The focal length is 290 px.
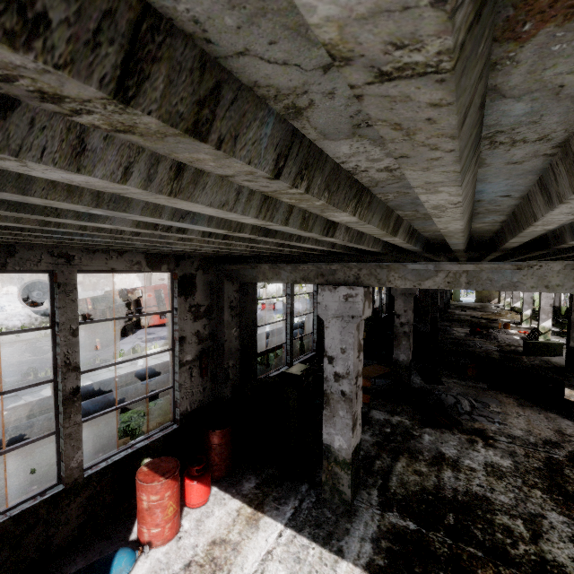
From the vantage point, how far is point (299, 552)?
14.1ft

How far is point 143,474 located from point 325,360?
134 inches

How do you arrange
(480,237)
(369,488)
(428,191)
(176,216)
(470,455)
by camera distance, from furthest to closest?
(470,455), (369,488), (480,237), (176,216), (428,191)

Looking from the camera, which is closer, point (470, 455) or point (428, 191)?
point (428, 191)

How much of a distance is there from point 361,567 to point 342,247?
15.0 ft

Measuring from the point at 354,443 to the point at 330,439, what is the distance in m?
0.43

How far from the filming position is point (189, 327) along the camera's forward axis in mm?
5996

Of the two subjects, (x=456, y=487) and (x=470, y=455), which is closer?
(x=456, y=487)

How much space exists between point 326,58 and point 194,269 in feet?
18.9

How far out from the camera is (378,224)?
80.0 inches

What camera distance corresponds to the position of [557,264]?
3449 mm

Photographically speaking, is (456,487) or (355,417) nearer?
(355,417)

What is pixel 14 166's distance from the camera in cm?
86

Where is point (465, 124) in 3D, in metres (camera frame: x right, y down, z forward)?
(0.41, -0.38, 0.67)

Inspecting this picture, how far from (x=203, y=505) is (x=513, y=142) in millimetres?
6458

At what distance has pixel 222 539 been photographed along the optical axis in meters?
4.48

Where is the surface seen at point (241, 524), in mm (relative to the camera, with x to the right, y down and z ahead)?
(-750, 3929, 4754)

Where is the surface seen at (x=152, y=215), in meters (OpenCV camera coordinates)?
(-0.80, -0.42, 1.71)

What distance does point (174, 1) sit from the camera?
51 centimetres

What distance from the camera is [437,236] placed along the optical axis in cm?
382

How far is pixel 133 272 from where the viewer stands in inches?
199

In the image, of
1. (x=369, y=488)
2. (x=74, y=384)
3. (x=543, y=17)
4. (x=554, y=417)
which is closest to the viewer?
(x=543, y=17)

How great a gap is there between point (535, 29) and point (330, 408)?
17.6 ft
